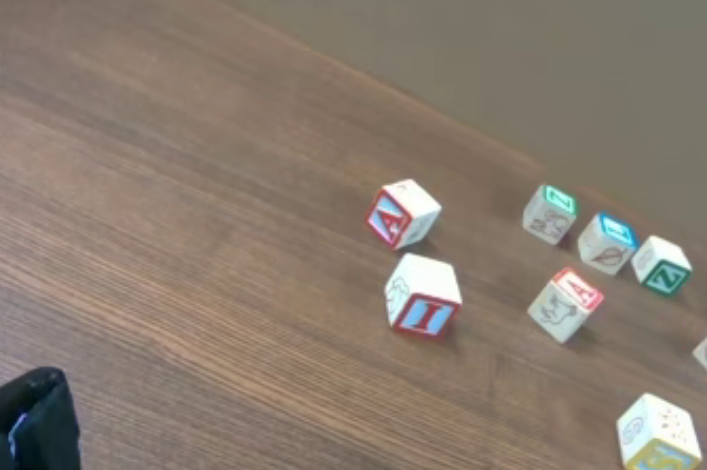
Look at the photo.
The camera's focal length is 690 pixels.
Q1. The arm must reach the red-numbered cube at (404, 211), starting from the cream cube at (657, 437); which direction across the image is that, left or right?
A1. left

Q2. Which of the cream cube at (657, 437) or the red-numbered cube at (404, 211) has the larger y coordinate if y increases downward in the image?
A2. the cream cube

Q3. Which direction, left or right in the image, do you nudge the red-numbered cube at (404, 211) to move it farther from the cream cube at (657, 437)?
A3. left

